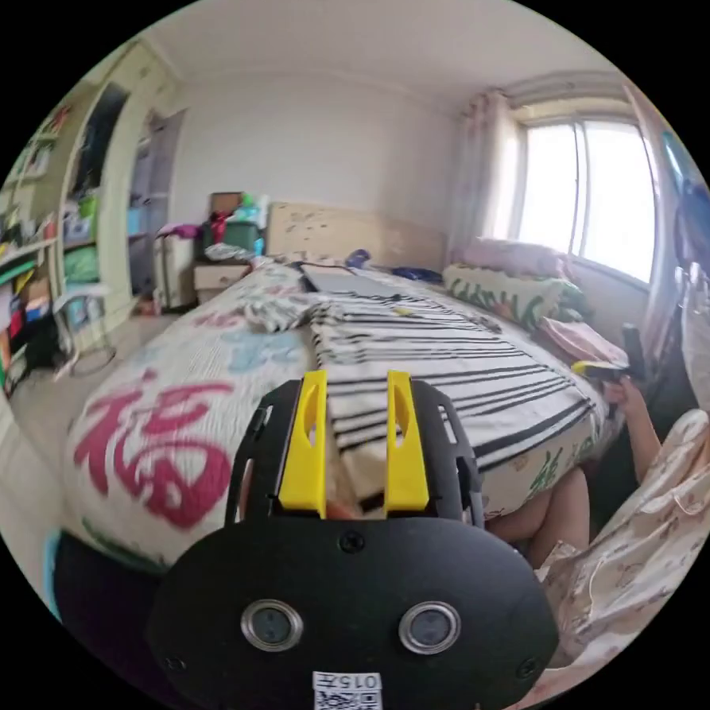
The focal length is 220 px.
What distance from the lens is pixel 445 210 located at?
241.1 cm

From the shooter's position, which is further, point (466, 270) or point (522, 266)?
point (466, 270)

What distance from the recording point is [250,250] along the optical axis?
5.851 feet

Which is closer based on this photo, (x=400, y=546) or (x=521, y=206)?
(x=400, y=546)

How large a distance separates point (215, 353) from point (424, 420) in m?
0.339

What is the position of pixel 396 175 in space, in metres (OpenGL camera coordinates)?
(0.465, 2.098, -2.108)

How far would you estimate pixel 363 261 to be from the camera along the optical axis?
2320mm

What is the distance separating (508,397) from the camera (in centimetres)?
30.6

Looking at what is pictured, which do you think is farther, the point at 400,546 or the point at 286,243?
the point at 286,243

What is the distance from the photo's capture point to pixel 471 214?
1.995 m

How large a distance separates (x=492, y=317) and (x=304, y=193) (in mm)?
2179

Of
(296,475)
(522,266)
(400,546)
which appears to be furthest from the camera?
(522,266)

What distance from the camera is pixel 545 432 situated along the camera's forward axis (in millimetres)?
244

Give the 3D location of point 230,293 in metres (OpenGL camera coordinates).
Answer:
(-0.480, 0.241, -0.779)

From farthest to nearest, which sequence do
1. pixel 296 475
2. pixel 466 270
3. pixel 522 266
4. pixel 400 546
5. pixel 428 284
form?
pixel 428 284 → pixel 466 270 → pixel 522 266 → pixel 296 475 → pixel 400 546

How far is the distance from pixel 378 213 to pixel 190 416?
2723 millimetres

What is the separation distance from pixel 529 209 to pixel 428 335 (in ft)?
8.234

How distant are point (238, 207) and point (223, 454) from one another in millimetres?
2376

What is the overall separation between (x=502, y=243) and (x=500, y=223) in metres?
0.957

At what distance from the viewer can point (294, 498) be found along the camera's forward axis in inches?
2.33

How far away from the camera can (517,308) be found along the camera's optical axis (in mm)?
1063

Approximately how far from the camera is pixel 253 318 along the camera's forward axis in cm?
49.1

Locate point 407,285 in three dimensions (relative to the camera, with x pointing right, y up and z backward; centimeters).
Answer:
(38.2, 50.9, -157.8)
